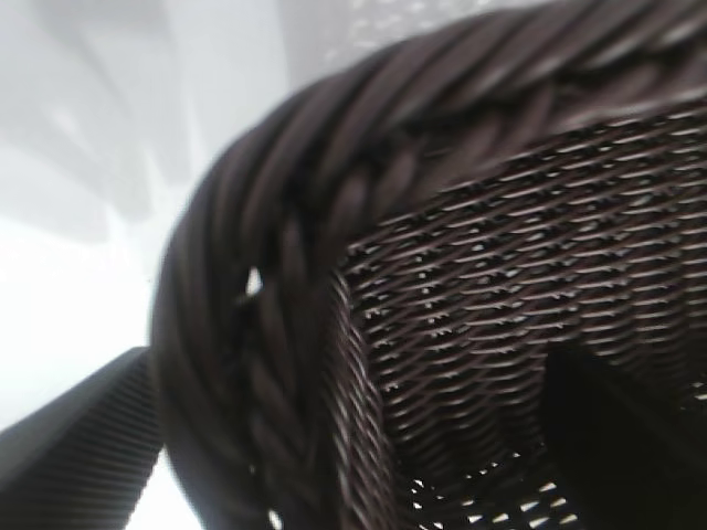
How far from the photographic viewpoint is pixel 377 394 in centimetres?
21.3

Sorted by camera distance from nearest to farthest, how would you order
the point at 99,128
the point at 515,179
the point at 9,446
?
the point at 9,446 < the point at 99,128 < the point at 515,179

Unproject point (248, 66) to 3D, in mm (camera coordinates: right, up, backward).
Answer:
(-34, 55, -172)

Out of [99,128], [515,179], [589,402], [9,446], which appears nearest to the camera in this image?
[9,446]

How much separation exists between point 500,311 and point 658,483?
129mm

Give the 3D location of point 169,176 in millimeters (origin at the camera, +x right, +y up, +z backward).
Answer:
(-58, 23, -174)

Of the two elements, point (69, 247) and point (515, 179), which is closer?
point (69, 247)

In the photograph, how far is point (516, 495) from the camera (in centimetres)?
22.8

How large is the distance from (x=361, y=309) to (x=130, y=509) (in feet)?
0.379

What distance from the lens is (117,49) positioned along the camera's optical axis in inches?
6.33

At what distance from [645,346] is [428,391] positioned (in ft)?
0.302

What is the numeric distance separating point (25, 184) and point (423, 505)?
0.584ft

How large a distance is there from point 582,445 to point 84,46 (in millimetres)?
159

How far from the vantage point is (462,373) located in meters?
0.219

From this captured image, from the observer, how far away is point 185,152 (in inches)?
6.82

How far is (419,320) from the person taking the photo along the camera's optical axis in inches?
8.35

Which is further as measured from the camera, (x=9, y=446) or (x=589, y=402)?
(x=589, y=402)

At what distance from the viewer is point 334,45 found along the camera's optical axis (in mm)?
178

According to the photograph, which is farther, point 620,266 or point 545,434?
point 620,266

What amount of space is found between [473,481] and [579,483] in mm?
125

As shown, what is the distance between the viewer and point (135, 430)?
99 mm

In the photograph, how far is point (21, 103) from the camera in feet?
0.518

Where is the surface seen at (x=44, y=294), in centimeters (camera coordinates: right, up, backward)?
(-9.5, -1.3, -17.3)
